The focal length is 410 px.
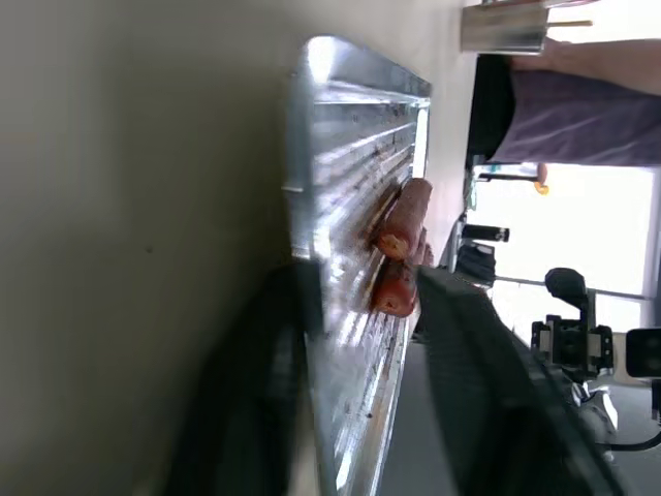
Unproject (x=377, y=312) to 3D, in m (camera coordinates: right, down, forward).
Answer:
(0.018, 0.025, 0.160)

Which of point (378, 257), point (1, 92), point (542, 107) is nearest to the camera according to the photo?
point (1, 92)

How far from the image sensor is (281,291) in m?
0.077

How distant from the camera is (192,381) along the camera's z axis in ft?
0.230

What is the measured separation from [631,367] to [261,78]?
420 millimetres

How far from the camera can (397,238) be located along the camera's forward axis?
150mm

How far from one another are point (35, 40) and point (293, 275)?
5.2cm

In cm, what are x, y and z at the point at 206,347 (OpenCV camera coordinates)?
(-2.2, 1.7, 7.1)

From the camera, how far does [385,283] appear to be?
15.7 cm

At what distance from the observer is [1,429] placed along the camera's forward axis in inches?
1.87

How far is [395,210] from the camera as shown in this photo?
6.46 inches

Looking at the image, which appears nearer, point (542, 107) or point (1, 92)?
point (1, 92)

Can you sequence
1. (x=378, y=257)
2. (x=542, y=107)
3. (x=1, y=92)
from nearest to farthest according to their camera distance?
1. (x=1, y=92)
2. (x=378, y=257)
3. (x=542, y=107)

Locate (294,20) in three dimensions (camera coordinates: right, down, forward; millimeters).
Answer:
(-7, -48, 84)

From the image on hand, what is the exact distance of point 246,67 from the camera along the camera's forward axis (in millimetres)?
75

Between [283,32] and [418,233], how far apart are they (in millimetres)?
102

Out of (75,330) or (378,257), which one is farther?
(378,257)

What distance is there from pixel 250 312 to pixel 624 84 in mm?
1104

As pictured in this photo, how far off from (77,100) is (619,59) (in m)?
1.118

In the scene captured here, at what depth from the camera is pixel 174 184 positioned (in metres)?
0.065

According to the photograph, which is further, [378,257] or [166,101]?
[378,257]

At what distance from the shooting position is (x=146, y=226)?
6.1 cm
